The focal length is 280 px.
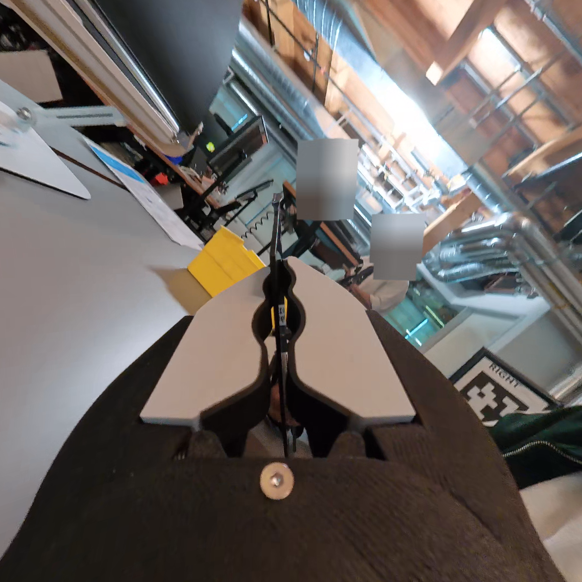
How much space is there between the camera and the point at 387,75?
2.461 meters

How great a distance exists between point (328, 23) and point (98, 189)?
3.143 m

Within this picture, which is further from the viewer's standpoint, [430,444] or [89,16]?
[89,16]

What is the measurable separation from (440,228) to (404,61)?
1573mm

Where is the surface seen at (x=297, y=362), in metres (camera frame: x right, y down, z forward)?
(0.001, 0.020, 0.078)

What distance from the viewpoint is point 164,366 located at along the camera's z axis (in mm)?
76

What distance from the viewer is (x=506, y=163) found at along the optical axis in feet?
9.893

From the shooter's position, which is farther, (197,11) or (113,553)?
(197,11)

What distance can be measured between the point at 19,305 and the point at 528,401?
1.203 metres

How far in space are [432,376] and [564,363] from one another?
382.4 cm

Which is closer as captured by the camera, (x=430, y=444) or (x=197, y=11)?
(x=430, y=444)

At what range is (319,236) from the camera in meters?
1.970

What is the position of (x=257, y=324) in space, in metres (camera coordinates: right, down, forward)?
(-0.012, 0.011, 0.095)

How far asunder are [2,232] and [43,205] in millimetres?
87

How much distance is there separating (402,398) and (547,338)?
375.5 centimetres

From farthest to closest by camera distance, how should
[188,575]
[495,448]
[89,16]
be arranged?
[89,16] → [495,448] → [188,575]

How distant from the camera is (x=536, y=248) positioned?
237.7 cm

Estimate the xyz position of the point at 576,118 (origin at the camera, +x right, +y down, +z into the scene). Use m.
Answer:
(2.359, -1.425, 2.412)

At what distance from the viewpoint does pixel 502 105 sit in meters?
2.754

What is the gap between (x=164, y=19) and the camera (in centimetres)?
27.6

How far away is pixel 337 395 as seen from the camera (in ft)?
0.228

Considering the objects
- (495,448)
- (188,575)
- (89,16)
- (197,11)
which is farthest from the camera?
(197,11)

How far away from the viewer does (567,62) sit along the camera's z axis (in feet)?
7.230
